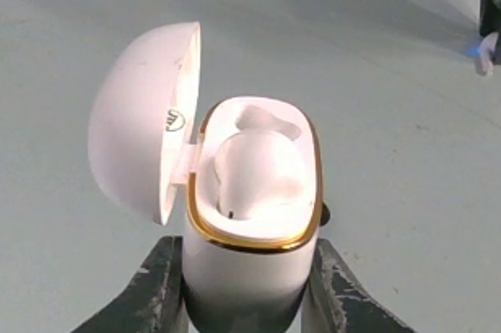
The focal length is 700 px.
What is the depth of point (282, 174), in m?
0.11
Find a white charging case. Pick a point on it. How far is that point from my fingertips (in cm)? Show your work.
Where the fingertips would meet: at (252, 256), depth ≈ 14.9 cm
White charging case: at (238, 158), depth ≈ 11.1 cm
Ahead = object depth - fingertip depth = 11.1 - 14.9 = -3.8 cm
Right of the fingertips ≈ -0.2 cm
Down from the fingertips ≈ -2.0 cm
Distance = √(ahead² + right² + down²) = √((-3.8)² + (-0.2)² + (-2.0)²) = 4.3 cm
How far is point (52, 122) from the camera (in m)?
0.39
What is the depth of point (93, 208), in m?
0.38
